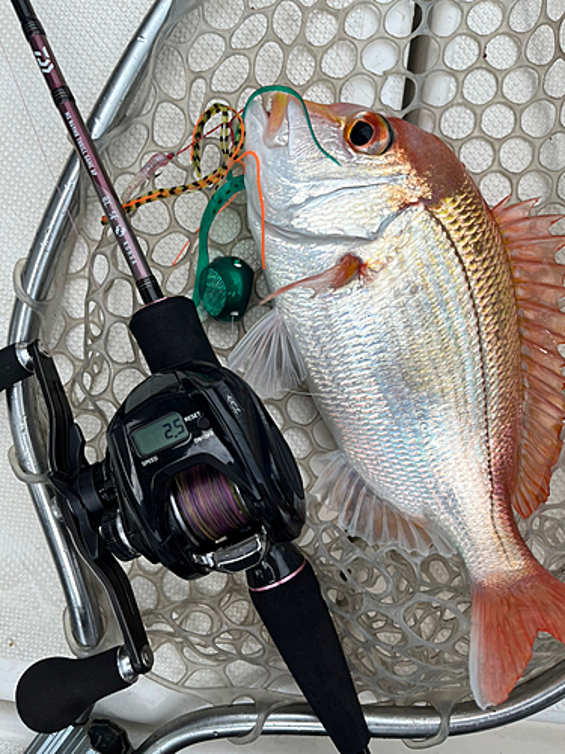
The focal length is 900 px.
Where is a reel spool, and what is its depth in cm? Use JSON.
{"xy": [207, 504], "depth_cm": 38.5}
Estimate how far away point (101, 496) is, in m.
0.395
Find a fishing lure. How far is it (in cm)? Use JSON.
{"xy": [196, 157], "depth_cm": 46.6}
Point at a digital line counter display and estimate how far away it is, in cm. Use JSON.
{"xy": [160, 435], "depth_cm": 36.9}
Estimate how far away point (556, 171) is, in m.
0.502
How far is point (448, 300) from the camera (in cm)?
42.9
